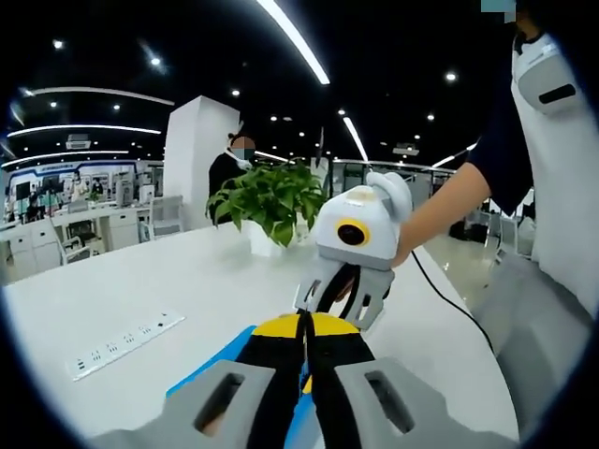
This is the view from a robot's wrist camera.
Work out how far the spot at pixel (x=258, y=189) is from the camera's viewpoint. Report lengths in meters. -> 0.584
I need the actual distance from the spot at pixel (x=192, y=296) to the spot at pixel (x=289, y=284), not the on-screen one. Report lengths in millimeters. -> 241
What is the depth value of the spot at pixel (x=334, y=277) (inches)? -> 7.2
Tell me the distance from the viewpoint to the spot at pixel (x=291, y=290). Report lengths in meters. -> 0.450
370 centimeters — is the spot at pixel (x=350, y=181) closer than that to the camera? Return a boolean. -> False
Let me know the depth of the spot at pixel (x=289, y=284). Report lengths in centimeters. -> 48.0
